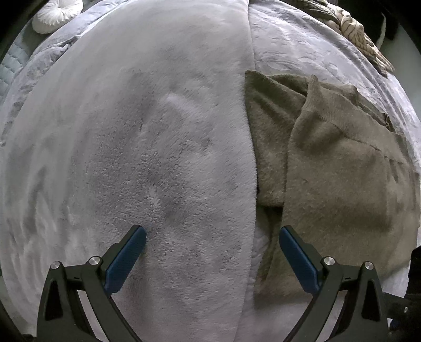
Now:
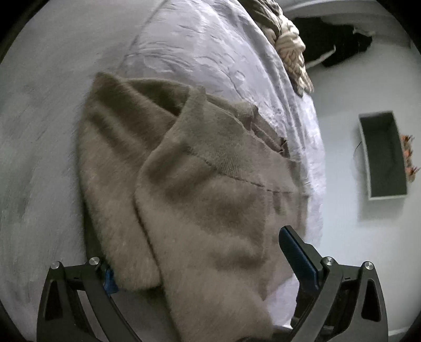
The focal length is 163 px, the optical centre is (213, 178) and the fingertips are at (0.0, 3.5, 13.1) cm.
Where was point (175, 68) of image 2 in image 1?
[289, 67]
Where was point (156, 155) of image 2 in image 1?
[300, 121]
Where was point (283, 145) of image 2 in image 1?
[386, 120]
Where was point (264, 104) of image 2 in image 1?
[360, 85]
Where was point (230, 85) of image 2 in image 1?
[329, 74]
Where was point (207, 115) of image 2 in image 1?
[324, 95]
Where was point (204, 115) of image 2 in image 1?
[322, 95]
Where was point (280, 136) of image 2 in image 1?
[381, 112]
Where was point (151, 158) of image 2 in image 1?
[297, 122]
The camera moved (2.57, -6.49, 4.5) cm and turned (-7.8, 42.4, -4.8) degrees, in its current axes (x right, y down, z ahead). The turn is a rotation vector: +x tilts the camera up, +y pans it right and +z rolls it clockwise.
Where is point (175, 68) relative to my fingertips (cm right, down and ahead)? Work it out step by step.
Match in image 1: (289, 67)
Lens distortion: too large to triangulate
Estimated depth: about 14.5 cm
Right of the camera: about -4.2 cm
Down from the camera: about -12.1 cm
Offset = (right, down, depth) - fingertips = (-4.2, -12.1, 14.5) - (0.0, 3.5, 13.1) = (-4.2, -15.6, 1.4) cm
Would closing now pinch that exact spot? no
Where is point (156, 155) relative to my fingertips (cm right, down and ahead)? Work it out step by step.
Match in image 1: (300, 121)
Lens distortion: too large to triangulate
Estimated depth: about 11.2 cm
Right of the camera: about -4.2 cm
Down from the camera: about -1.7 cm
Offset = (right, down, depth) - fingertips = (-4.2, -1.7, 11.2) - (0.0, 3.5, 13.1) = (-4.2, -5.2, -1.9) cm
Would closing now pinch that exact spot? no
